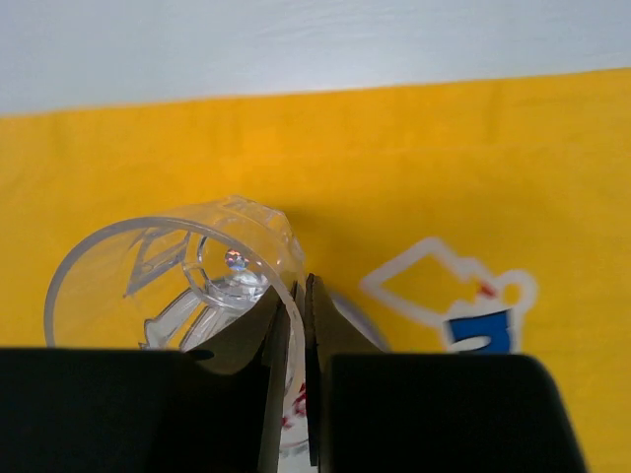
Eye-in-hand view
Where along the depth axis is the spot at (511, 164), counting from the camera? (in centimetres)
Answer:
~26.1 centimetres
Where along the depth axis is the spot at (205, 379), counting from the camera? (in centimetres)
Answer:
~4.3 centimetres
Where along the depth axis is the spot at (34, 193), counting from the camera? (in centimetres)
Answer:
~30.0 centimetres
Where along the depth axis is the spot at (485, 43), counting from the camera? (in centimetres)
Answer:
~25.4 centimetres
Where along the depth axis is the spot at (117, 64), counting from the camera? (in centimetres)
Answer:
~28.0 centimetres
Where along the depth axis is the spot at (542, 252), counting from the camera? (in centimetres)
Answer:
~26.7 centimetres
